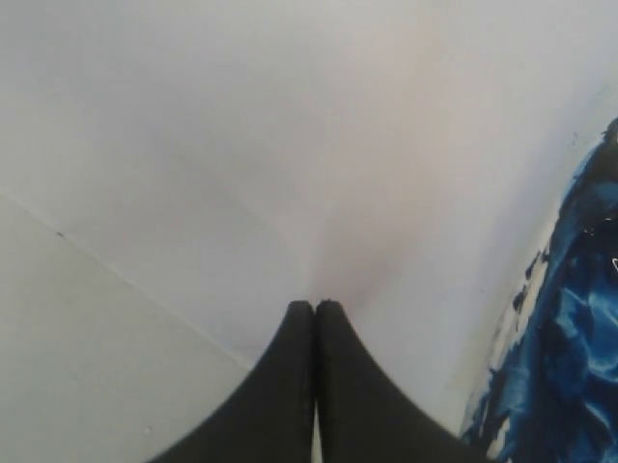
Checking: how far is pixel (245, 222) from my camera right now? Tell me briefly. It's about 5.1 in away.
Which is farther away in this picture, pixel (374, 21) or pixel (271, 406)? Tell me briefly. Pixel (374, 21) is more distant.
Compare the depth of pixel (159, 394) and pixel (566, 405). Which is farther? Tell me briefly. Farther: pixel (566, 405)
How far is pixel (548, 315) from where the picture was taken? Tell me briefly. That's 6.3 in.
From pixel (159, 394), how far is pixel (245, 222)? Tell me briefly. Somewhere around 1.9 in.
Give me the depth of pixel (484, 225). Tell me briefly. Maybe 6.4 in.
